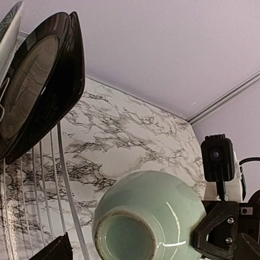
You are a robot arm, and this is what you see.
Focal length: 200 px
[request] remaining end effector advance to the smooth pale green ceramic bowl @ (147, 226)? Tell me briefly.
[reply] Roughly 3.0cm ahead of the tips.
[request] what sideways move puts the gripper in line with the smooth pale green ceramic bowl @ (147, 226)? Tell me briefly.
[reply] Probably 0.3cm left.
